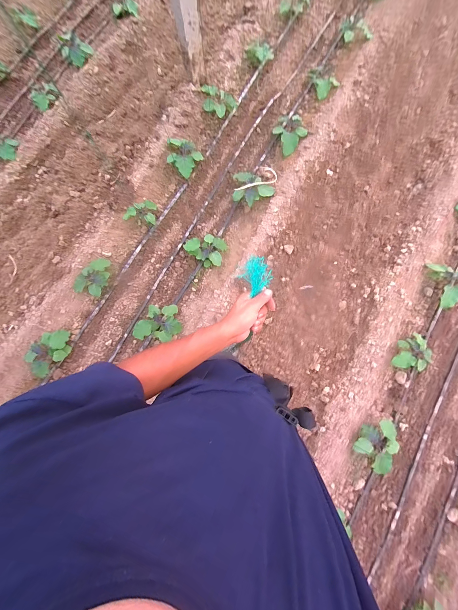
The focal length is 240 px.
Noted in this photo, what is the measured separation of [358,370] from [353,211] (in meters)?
1.034

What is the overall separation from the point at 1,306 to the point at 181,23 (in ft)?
6.839

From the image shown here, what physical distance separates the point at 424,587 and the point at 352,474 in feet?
2.094

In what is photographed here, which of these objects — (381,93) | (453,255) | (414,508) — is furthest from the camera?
(381,93)

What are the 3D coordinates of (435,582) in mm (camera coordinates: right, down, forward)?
(1100, 1479, 1284)

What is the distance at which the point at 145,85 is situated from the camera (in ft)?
6.183

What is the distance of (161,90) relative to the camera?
74.72 inches

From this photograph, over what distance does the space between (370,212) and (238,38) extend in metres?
1.764

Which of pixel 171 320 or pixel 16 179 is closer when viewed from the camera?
pixel 171 320

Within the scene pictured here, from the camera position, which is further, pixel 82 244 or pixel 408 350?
pixel 82 244

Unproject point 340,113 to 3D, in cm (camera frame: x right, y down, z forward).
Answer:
(78.6, -134.7, 169.7)

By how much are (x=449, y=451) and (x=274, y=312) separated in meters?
1.306

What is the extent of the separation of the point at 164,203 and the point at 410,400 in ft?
6.773

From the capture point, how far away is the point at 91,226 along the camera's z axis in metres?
1.655

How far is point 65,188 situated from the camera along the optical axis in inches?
69.36

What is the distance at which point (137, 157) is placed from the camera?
176.2cm

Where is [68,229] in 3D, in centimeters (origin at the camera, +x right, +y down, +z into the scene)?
(-116.4, -54.3, 174.6)

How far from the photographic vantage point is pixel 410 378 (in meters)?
1.486

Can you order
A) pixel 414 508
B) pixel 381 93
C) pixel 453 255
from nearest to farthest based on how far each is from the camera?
pixel 414 508
pixel 453 255
pixel 381 93

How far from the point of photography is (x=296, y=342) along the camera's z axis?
1.497 meters

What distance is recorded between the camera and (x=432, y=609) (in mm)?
1251

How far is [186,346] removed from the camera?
1.554ft
